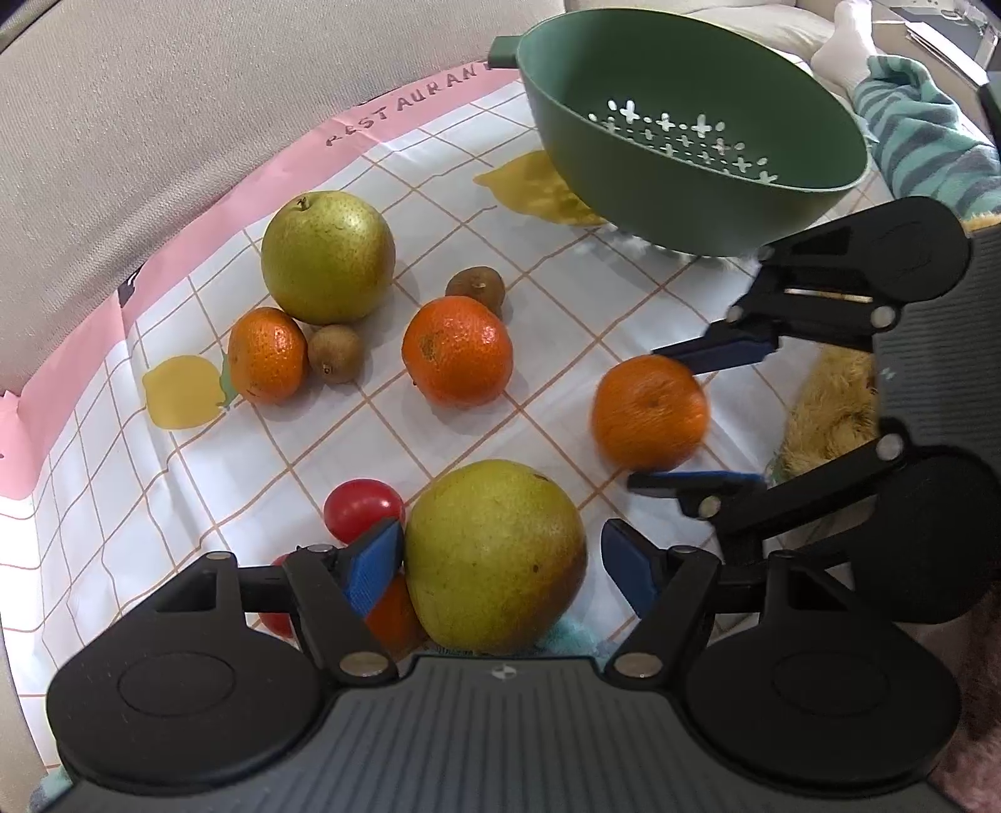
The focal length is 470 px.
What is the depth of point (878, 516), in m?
0.087
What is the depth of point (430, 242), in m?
0.236
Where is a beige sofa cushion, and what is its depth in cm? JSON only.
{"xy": [172, 89], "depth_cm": 23.1}
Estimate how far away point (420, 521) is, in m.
0.137
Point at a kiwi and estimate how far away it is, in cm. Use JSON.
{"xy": [481, 283], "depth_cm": 20.0}
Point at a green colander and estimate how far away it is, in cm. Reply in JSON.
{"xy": [693, 136], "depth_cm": 26.4}
